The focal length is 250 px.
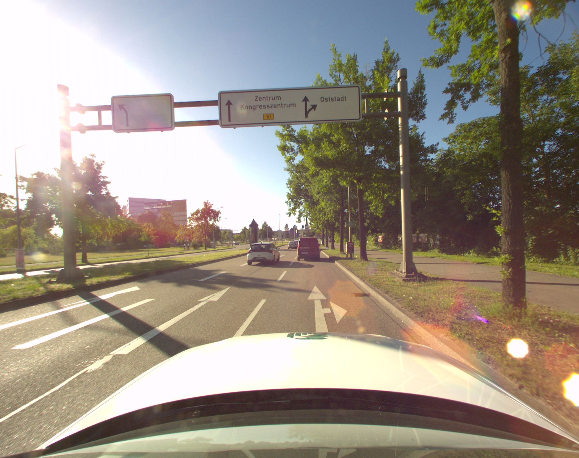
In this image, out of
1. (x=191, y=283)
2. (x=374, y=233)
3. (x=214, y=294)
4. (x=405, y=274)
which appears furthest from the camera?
(x=374, y=233)

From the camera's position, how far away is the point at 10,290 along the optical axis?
7.45 metres

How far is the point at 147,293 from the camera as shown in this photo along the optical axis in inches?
303

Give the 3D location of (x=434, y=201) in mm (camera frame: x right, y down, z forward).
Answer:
(10585, -1936, 17392)

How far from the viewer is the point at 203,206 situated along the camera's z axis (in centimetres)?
5489

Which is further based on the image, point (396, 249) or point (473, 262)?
point (396, 249)

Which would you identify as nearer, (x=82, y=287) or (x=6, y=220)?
(x=82, y=287)

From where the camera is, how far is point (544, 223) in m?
11.6

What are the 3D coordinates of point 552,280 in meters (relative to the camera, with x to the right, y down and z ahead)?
(7.41, 1.42, 6.42)

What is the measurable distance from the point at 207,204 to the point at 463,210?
1971 inches

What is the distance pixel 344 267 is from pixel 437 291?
21.1ft

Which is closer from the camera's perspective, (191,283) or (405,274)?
(405,274)

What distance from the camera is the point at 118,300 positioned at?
6.82 metres

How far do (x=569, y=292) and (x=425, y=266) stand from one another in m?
5.97

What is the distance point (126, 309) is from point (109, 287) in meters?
3.90

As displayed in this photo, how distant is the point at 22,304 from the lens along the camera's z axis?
21.5 ft

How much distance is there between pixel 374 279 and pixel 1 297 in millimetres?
10134

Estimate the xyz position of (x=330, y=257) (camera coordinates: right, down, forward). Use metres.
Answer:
(3.53, 2.40, 20.55)

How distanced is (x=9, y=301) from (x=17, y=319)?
1.46 metres

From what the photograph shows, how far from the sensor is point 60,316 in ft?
18.0

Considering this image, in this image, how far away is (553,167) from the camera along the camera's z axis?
1010 cm

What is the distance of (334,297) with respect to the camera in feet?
20.9

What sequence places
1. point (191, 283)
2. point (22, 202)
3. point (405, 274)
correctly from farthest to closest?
point (22, 202)
point (191, 283)
point (405, 274)
